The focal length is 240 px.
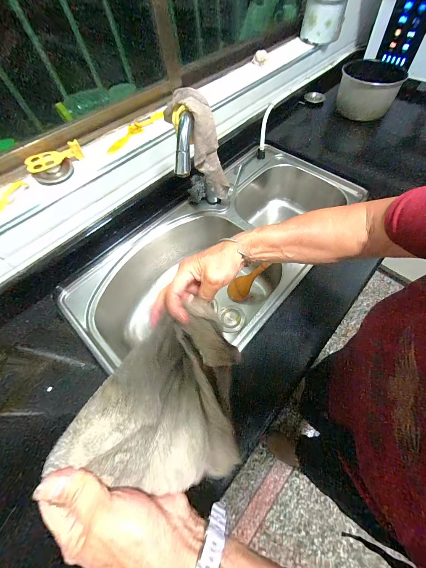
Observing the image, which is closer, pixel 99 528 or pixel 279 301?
pixel 99 528

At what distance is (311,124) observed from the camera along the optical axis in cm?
88.0

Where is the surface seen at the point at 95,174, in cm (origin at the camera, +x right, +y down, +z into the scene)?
(-28.0, -27.4, 58.2)

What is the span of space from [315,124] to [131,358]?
42.47 inches

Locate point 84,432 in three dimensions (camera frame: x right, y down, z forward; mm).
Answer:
(-114, 130, 245)

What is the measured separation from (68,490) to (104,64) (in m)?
0.890

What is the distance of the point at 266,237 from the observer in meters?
0.337

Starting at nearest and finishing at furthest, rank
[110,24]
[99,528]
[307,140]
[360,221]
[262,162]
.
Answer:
1. [99,528]
2. [360,221]
3. [110,24]
4. [262,162]
5. [307,140]

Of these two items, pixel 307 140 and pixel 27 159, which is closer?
pixel 27 159

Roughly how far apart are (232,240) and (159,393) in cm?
20.5

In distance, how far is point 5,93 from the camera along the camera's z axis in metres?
0.546

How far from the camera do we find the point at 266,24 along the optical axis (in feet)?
2.720

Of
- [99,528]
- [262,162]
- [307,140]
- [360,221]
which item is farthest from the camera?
[307,140]

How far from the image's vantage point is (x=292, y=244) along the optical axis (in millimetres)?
338

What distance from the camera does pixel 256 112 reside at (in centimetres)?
77.7

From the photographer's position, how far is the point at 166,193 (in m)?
0.692

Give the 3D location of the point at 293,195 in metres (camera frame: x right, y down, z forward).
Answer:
(0.323, -0.361, 0.893)

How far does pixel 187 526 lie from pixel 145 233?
0.610 m

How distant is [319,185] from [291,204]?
124 mm

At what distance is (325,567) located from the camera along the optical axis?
89.9 centimetres

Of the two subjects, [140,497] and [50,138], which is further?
[50,138]

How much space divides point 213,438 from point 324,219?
0.306m

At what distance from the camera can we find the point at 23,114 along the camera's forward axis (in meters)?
0.583
